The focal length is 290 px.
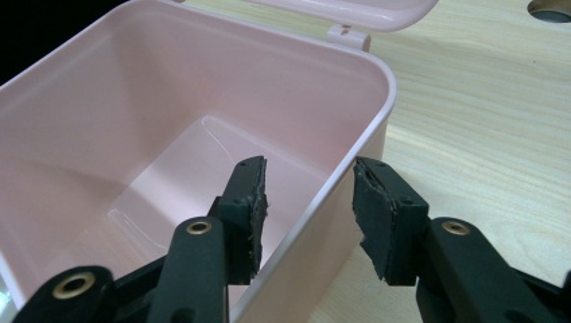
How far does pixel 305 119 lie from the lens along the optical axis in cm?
20.2

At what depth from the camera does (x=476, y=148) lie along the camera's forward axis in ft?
0.761

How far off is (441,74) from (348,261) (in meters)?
0.202

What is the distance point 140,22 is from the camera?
0.221 metres

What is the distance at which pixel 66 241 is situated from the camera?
25.0 centimetres

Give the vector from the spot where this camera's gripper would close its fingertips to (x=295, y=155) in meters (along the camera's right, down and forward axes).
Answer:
(0.000, -0.011, 0.145)

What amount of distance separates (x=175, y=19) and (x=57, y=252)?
213mm

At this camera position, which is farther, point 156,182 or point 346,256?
point 156,182

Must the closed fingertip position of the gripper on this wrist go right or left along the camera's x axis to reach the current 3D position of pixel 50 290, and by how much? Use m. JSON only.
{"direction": "left", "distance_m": 0.051}

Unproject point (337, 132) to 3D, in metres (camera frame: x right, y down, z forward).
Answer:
(0.034, -0.018, 0.189)

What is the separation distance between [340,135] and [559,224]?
156mm

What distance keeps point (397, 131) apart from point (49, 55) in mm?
267

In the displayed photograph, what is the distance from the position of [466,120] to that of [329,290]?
0.181m

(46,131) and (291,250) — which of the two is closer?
(291,250)

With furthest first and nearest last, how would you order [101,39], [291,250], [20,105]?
1. [101,39]
2. [20,105]
3. [291,250]

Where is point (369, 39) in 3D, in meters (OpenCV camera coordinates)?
(0.038, -0.055, 0.132)

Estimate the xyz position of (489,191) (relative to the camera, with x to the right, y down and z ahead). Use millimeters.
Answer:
(149, 22, 211)

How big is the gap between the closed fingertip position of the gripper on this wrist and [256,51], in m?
0.099

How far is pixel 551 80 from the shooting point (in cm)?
25.2

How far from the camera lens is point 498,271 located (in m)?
0.054

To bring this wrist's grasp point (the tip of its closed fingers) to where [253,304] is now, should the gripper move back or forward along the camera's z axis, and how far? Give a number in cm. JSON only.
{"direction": "back", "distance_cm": 3.7}

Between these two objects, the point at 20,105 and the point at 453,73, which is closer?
the point at 20,105

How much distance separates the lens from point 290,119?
8.50 inches

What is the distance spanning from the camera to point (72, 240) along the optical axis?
9.99 inches

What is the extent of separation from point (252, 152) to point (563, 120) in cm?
25.5

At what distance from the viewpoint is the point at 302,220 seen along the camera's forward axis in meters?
0.080

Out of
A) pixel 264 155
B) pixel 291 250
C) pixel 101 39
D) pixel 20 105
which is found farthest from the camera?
pixel 264 155
